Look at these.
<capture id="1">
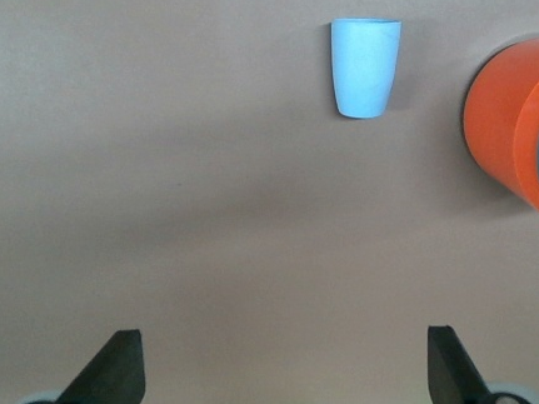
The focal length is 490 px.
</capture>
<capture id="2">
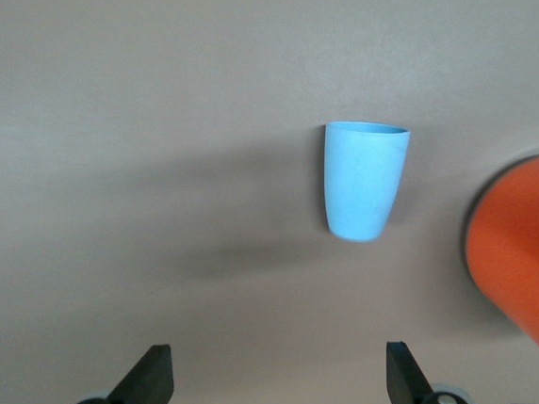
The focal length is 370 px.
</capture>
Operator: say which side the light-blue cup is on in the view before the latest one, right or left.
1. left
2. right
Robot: 2
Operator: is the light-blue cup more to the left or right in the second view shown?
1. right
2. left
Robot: 1
